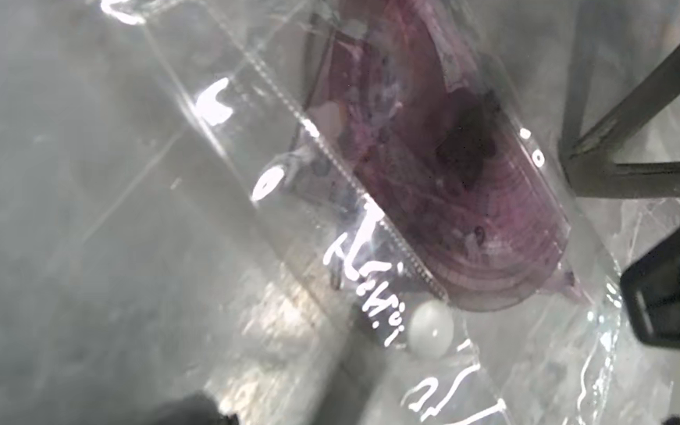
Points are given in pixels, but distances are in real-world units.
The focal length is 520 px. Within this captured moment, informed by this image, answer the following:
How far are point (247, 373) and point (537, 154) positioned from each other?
10.2 cm

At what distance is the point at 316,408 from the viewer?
0.387 feet

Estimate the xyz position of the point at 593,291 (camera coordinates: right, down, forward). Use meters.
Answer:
(0.087, 0.026, 0.170)

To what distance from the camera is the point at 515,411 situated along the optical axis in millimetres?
148

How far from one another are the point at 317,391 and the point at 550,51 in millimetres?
120

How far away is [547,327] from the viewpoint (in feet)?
0.516

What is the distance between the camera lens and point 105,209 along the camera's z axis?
0.326 ft

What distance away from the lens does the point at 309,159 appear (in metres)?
0.117

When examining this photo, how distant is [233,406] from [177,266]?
0.027 metres

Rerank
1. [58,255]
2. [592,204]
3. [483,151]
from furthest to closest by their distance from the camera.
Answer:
[592,204], [483,151], [58,255]

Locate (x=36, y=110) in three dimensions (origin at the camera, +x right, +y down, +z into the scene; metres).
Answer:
(-0.046, -0.016, 0.095)

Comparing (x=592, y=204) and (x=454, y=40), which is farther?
(x=592, y=204)

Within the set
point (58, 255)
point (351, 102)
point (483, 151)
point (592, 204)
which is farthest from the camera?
point (592, 204)

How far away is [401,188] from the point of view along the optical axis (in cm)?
13.0

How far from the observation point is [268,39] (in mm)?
113

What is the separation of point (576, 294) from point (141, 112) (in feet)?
0.447

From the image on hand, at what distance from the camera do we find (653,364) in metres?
0.187

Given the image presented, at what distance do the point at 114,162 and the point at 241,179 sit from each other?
0.85 inches

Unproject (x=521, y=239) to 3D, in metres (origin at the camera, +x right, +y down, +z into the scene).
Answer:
(0.055, 0.008, 0.152)

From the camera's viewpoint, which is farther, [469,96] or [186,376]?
[469,96]

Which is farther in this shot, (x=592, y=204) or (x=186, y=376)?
(x=592, y=204)

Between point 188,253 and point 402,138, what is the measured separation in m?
0.054

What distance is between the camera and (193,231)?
106 millimetres
